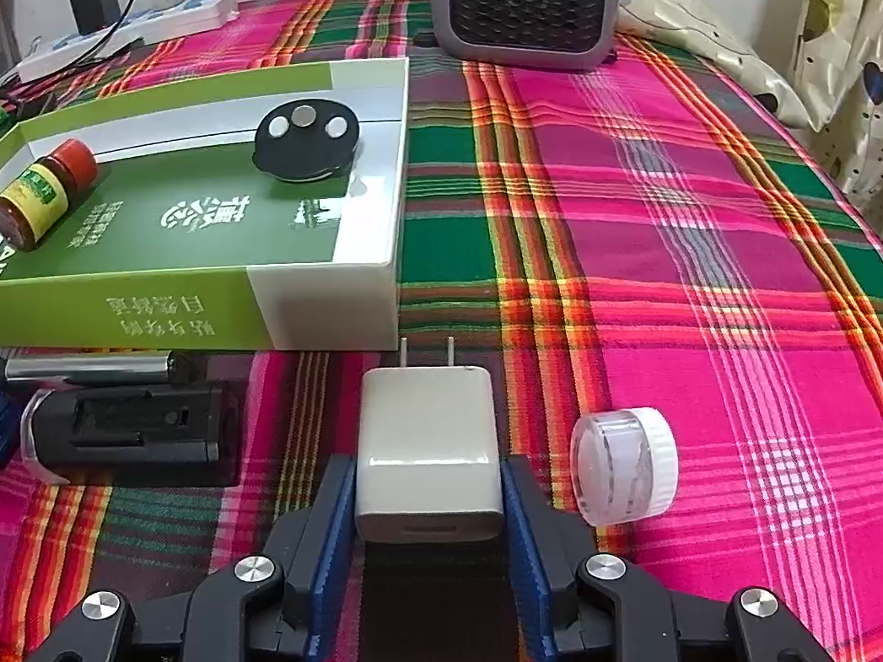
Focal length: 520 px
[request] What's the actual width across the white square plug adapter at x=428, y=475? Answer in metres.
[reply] 0.031m
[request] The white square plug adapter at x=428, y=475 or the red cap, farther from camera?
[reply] the red cap
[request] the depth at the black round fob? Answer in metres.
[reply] 0.206m
